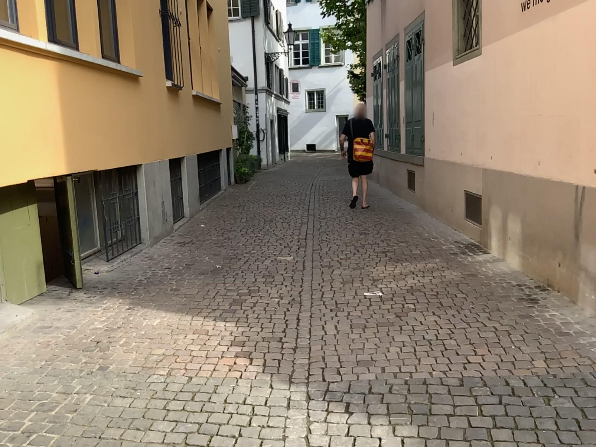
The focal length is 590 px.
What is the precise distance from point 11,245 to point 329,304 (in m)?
2.49

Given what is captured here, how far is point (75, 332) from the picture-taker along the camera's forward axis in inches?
164

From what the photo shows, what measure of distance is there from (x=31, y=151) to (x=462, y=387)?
352 centimetres

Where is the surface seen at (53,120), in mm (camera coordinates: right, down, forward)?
(-1948, -820, 4681)

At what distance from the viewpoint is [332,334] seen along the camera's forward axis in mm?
4227

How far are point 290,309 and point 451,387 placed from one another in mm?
1806

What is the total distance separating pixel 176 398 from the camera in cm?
321

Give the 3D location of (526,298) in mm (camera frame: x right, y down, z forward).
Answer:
(1861, 612, 4824)

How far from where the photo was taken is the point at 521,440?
271cm

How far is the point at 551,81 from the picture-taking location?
479 cm

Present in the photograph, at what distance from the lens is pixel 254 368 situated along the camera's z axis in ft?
12.0

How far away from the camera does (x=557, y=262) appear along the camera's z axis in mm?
4774

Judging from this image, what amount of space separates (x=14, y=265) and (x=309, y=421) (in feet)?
8.58

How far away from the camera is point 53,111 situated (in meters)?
4.68

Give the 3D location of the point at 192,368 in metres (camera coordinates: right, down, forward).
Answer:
(-0.65, 0.90, 3.64)

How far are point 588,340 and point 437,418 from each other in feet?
4.81

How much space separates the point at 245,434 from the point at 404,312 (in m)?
2.13

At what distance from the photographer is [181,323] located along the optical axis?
4.47 meters
